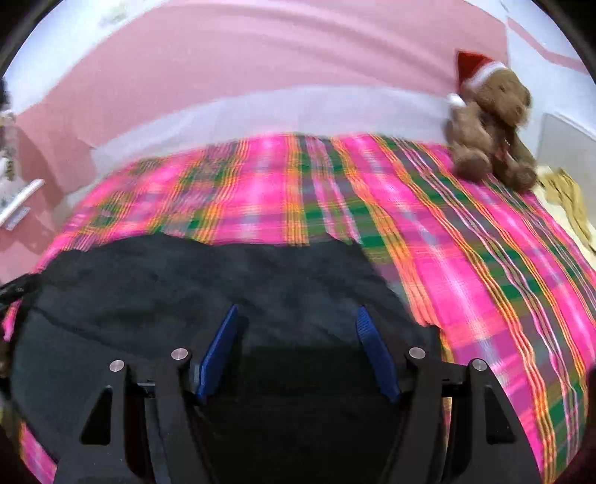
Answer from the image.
Query: Figure out whether the surface at (x=162, y=139) or the surface at (x=142, y=207) is nearer the camera.
Result: The surface at (x=142, y=207)
Query: The surface at (x=406, y=124): more than 28 cm from the lens or not? Yes or no?
Result: Yes
Query: How far is the surface at (x=362, y=230) from me, looking through this camera in centimetres? Round it.
Result: Approximately 32 cm
Query: How far from the surface at (x=160, y=206) is the surface at (x=142, y=207) in centimetres? Round it.
Result: Approximately 6 cm
Query: What's farther from the viewpoint: the surface at (x=160, y=206) or the surface at (x=367, y=123)?
Result: The surface at (x=367, y=123)
Query: Estimate the distance from the camera to the surface at (x=368, y=211). Measure in centimetres. Round it.
Result: Approximately 36 cm
